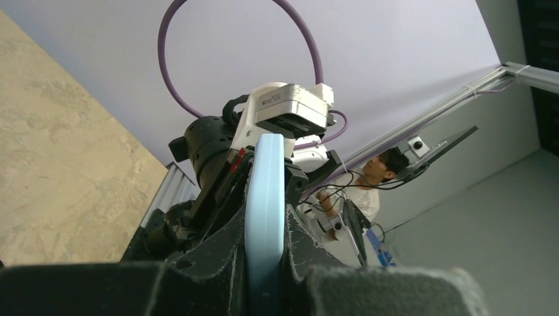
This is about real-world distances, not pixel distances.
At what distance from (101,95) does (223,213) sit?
2.242ft

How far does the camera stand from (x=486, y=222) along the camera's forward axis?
2607 mm

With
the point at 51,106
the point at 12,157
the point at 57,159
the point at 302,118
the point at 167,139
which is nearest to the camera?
the point at 302,118

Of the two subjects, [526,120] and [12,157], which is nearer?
[12,157]

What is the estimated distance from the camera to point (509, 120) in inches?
98.07

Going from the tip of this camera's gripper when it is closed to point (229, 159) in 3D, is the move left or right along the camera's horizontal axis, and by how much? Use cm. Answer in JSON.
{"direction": "left", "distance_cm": 3.4}

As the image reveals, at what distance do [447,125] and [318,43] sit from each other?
2.189 m

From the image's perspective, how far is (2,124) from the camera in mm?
467

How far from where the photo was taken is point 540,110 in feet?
7.987

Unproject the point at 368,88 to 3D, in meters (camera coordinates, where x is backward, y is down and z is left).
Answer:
(-0.773, -0.197, -0.232)

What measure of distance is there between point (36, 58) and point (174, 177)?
401 millimetres

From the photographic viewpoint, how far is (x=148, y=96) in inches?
28.83

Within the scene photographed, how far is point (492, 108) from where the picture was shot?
7.933 feet

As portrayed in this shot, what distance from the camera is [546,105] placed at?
7.746ft

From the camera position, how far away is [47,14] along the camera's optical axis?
62.7 centimetres

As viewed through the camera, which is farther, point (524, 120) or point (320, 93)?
point (524, 120)

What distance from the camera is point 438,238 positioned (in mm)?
2745

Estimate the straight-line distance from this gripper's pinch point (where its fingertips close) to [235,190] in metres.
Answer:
0.072

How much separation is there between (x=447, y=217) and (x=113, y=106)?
10.016 ft

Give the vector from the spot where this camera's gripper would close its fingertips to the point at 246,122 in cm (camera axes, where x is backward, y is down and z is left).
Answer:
(-7.9, -5.5, 2.2)

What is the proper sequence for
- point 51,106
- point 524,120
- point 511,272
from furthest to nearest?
point 524,120, point 511,272, point 51,106

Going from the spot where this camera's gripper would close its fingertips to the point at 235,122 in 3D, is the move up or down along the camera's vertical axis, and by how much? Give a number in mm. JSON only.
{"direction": "up", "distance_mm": 67}

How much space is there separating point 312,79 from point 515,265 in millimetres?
2596

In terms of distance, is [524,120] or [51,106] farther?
[524,120]

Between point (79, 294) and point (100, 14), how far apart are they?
800 mm

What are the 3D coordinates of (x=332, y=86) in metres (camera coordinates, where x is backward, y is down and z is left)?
(-0.763, -0.199, -0.131)

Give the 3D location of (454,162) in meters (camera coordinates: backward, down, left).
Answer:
(-2.654, 0.017, -1.611)
